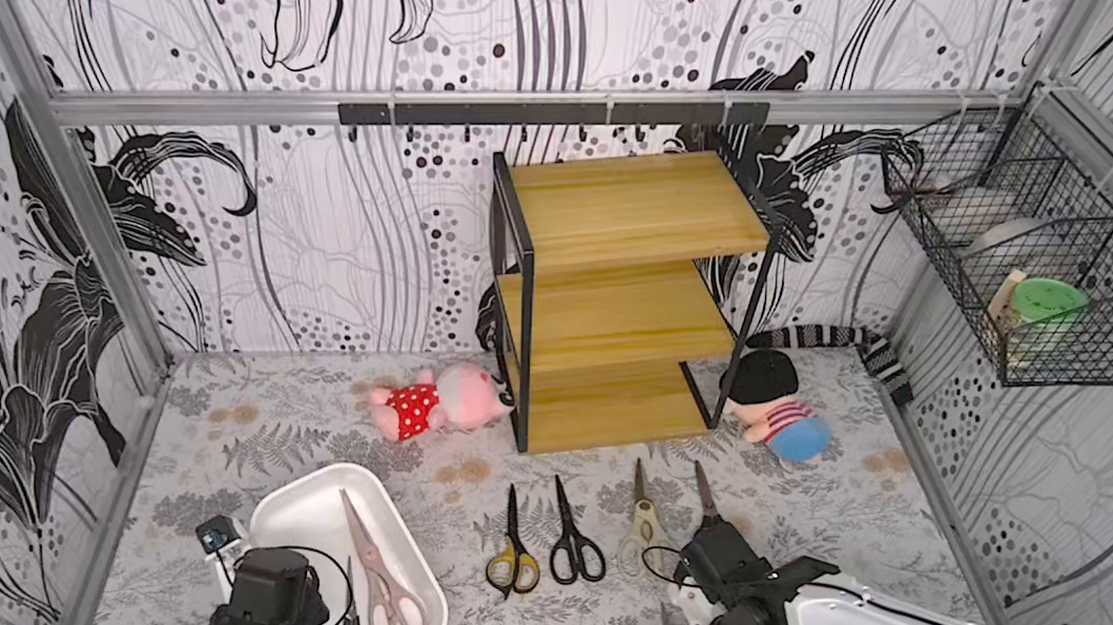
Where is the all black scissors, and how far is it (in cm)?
(575, 555), 100.3 cm
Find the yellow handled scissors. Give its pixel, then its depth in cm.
(516, 570), 98.0 cm
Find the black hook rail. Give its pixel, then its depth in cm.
(348, 115), 93.1 cm
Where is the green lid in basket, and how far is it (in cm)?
(1034, 299), 81.2 cm
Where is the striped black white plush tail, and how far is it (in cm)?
(883, 356), 122.8 cm
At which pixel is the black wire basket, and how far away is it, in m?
(1074, 263), 0.901 m
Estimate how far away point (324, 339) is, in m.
1.257
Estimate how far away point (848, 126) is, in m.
0.984
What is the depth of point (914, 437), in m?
1.184
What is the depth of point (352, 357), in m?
1.257
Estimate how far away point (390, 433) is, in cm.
109.2
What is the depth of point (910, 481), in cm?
108.2
